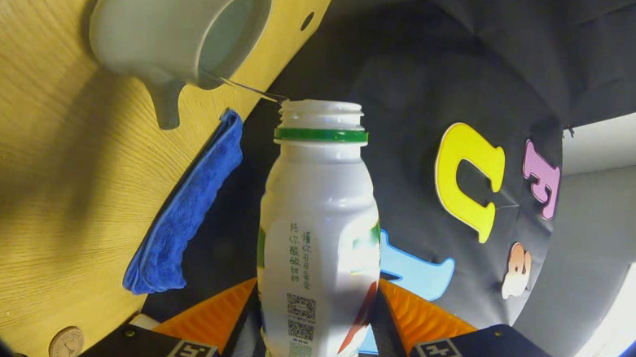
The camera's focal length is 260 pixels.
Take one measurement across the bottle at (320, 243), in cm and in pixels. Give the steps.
Physical size ≈ 4.6 cm
Edges: (258, 243), (379, 243)
Size in pixels = 379 − 258 = 121 px
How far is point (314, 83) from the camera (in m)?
0.556
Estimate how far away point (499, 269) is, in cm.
61.8
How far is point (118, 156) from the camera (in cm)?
17.3
